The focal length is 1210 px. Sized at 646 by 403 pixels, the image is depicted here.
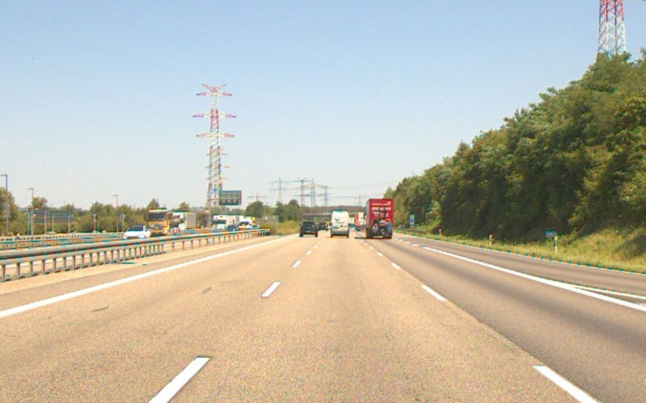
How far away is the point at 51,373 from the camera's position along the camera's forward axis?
12.4 meters

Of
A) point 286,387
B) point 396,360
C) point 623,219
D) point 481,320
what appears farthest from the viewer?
point 623,219

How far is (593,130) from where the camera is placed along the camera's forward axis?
3039 inches

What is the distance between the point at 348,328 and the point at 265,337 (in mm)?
2016

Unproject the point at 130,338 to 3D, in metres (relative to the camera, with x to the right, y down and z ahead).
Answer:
(-2.52, 1.72, 15.99)

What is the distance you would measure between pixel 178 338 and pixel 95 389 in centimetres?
513

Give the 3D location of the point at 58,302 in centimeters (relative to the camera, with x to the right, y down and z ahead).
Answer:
(-500, 182, 2320)

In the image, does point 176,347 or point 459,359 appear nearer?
point 459,359

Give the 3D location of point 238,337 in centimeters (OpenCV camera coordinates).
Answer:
(-113, 175, 1638)

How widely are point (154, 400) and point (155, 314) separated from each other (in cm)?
978

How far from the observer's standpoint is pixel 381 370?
12.9 m

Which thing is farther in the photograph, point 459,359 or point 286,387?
point 459,359

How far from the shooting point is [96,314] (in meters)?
20.0

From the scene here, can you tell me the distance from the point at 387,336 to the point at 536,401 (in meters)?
5.99

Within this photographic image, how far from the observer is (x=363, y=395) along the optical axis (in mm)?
10949

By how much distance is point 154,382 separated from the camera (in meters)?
11.7

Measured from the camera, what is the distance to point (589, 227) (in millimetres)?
70720

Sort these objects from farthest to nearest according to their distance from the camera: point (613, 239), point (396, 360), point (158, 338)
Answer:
1. point (613, 239)
2. point (158, 338)
3. point (396, 360)

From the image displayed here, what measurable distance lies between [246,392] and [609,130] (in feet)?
225

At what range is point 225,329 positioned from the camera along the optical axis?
58.0ft

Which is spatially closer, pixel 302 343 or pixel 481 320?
pixel 302 343

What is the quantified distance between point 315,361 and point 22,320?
22.5 feet

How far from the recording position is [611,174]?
69.4 metres
